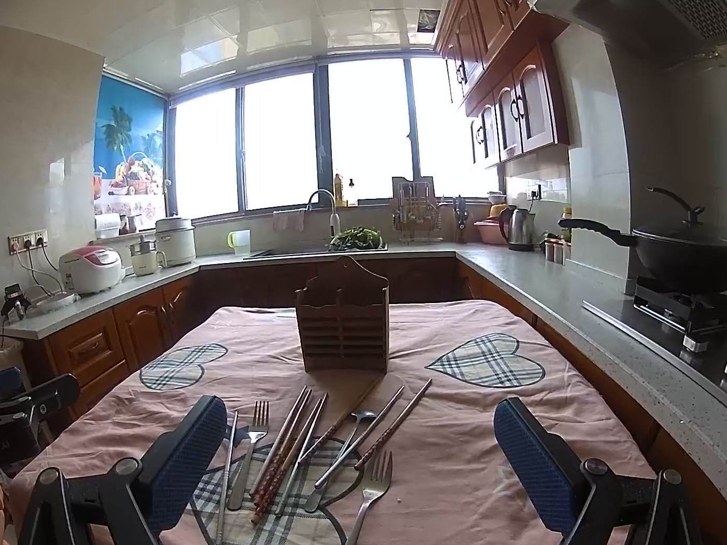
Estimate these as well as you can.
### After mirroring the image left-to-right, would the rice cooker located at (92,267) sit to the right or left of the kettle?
Right.

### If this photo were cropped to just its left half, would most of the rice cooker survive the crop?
Yes.

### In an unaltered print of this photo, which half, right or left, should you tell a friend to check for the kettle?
Right.

